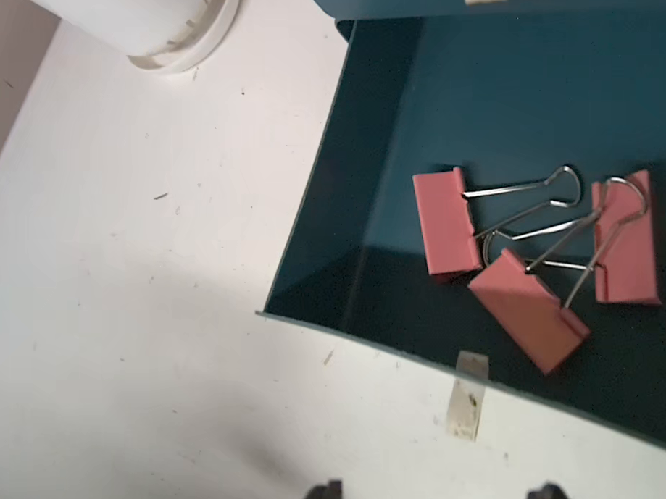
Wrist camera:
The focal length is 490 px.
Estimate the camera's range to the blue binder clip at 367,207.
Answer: This image doesn't seem to have a blue binder clip in it.
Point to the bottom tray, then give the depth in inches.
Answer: 574,101, 9.0 inches
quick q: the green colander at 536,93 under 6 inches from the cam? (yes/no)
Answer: There isn't a green colander in this view.
